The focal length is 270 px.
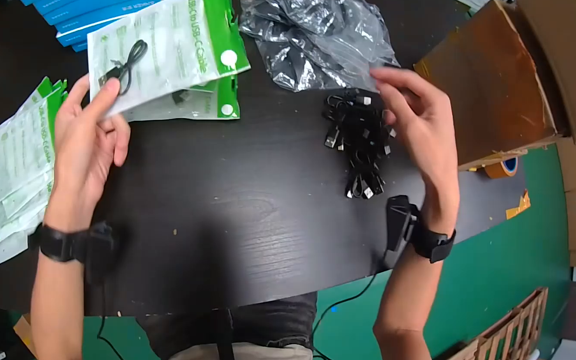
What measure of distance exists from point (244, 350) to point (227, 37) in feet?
1.445

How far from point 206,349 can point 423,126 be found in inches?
17.72

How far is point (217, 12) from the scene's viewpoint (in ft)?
0.719

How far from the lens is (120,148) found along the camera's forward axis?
0.217 meters

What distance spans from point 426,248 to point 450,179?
8.1 cm

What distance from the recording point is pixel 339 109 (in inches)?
15.37

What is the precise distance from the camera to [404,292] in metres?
0.305

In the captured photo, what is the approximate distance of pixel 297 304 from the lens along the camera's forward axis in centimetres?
48.1

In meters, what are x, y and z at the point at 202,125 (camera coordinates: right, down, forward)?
(-0.112, -0.073, 0.340)

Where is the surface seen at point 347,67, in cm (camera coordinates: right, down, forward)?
(9.5, -17.1, 38.0)

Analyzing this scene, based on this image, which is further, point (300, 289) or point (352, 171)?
point (352, 171)

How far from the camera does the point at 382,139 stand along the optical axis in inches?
15.71

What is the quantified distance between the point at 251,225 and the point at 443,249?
0.781 feet

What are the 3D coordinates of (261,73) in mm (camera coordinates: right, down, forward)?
(-37, -159, 377)

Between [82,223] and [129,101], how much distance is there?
132 millimetres

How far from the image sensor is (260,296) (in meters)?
0.328

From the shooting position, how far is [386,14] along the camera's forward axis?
7.230 ft

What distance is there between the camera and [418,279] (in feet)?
0.957

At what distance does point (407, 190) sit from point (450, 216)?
15.9 centimetres
